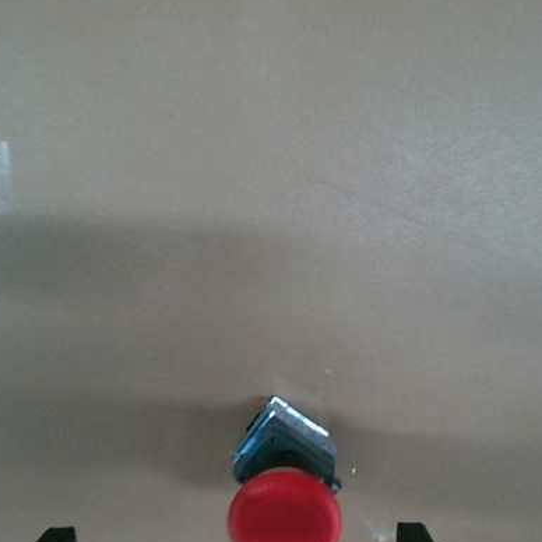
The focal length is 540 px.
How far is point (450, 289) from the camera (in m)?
0.239
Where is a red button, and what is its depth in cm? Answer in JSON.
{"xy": [284, 521], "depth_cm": 17.9}
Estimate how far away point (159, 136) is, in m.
0.226
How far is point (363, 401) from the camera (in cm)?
25.1
